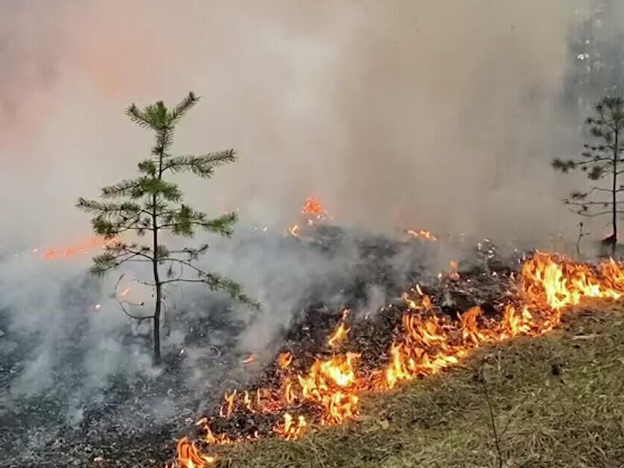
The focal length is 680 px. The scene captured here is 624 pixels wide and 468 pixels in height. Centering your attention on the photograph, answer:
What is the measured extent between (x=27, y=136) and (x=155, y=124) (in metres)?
7.48

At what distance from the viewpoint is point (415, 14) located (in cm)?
1275

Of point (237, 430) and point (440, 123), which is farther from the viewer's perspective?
point (440, 123)

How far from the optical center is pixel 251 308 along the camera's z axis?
7404mm

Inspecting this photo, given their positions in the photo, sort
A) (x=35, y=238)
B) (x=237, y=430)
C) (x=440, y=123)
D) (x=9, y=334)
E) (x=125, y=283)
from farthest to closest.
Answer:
(x=440, y=123) → (x=35, y=238) → (x=125, y=283) → (x=9, y=334) → (x=237, y=430)

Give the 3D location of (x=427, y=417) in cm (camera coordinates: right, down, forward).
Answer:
(75, 127, 520)

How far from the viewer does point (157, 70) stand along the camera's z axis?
1200 cm

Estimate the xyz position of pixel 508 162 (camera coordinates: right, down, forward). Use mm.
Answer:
(3657, -1447, 14252)

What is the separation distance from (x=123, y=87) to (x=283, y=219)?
13.5 feet

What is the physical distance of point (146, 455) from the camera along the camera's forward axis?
4.95m

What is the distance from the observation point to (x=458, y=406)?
534 centimetres

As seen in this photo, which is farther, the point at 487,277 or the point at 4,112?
the point at 4,112

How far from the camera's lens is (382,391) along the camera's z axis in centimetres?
573

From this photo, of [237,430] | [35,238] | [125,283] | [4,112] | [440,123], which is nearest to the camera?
[237,430]

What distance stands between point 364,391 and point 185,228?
1.92 m

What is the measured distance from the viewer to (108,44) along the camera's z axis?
39.1 feet

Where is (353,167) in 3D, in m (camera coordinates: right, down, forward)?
(0.69, -1.22, 12.73)

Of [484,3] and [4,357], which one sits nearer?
[4,357]

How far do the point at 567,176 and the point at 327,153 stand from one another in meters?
5.02

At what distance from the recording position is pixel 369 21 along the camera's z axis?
1247 centimetres

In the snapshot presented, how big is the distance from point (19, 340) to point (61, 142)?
6.04 meters

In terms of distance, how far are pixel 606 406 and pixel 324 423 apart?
5.86 feet

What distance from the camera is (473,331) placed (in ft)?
22.6
